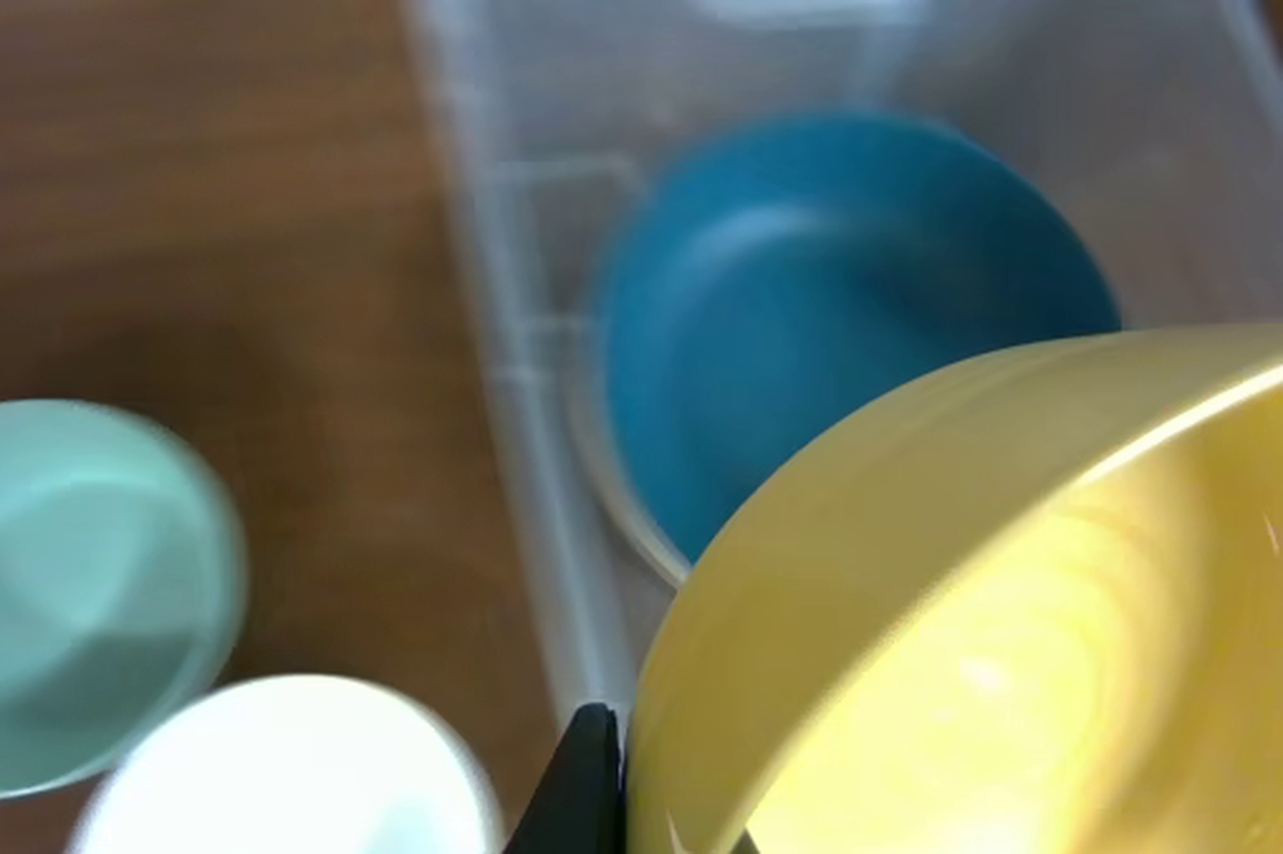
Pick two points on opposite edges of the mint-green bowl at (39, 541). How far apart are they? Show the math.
Real size ≈ 12.1 cm
Edges: (36, 402), (36, 789)
Size in the image = 789 - 402 = 387 px
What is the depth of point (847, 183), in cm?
33.1
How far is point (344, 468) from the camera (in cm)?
32.4
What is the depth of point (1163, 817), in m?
0.122
